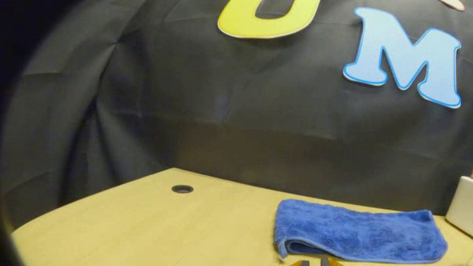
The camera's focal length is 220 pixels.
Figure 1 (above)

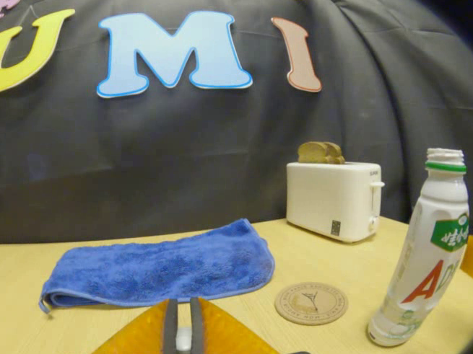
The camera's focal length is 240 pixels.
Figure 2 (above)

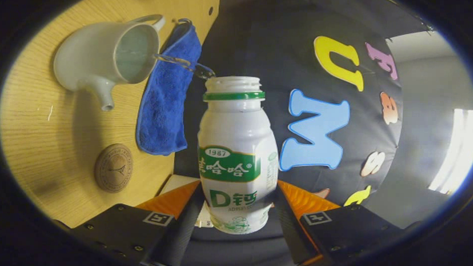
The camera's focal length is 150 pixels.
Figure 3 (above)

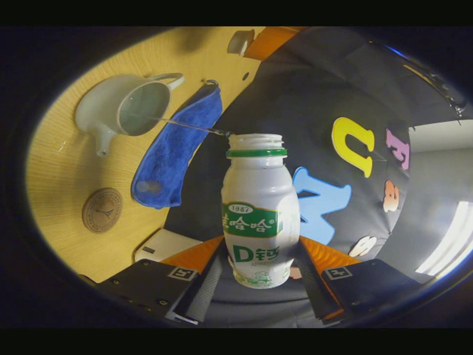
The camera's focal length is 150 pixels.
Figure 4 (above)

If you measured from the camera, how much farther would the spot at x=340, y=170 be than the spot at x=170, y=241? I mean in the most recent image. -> 10.4 cm
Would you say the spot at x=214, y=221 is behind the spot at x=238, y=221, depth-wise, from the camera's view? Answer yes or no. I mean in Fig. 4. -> Yes
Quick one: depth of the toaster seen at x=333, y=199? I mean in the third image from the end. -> 48.4 cm
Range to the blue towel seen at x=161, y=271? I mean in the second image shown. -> 30.7 cm
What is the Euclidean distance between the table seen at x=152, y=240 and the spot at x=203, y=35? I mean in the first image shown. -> 72.0 cm
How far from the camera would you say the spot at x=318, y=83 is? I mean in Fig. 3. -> 49.1 cm
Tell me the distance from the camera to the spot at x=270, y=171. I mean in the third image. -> 10.7 cm
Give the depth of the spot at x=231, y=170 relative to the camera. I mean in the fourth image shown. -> 10.3 cm
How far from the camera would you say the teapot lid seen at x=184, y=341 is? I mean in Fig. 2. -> 8.0 cm
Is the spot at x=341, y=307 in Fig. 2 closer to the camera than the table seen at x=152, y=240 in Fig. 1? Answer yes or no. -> Yes
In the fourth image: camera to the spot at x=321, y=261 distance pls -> 7.5 cm
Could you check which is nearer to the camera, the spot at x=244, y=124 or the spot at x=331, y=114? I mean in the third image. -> The spot at x=244, y=124
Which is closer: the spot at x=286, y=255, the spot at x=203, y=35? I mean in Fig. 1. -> The spot at x=286, y=255
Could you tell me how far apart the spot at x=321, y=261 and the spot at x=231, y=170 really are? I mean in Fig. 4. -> 9.9 cm
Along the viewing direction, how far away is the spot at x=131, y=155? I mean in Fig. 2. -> 56.0 cm
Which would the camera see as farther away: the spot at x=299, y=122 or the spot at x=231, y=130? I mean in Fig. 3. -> The spot at x=299, y=122
